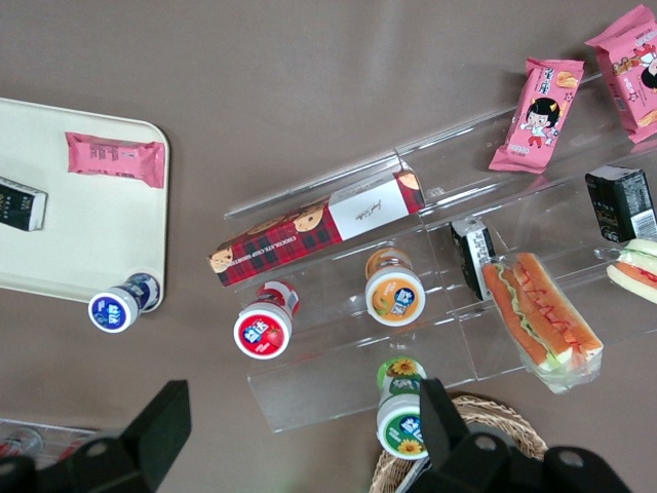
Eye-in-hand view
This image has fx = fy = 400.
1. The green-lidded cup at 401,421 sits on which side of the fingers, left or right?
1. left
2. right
2
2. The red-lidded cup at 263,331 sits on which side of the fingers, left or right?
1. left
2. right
1
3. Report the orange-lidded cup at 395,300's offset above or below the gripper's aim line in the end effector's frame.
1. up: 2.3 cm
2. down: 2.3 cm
2
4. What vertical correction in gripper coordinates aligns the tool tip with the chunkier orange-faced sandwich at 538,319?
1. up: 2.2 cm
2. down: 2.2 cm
2
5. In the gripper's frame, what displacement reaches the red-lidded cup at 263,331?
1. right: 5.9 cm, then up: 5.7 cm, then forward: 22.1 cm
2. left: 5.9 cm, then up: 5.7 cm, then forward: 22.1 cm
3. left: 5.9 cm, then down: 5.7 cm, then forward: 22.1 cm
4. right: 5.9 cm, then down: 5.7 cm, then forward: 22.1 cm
3
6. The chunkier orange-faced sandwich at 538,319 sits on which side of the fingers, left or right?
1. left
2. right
2
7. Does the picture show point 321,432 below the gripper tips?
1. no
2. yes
2
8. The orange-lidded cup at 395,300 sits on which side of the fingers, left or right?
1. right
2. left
1
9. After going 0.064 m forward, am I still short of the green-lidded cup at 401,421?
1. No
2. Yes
2
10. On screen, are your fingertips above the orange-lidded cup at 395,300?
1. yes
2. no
2
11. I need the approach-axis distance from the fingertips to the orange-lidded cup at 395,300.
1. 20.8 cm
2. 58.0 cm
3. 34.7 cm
1
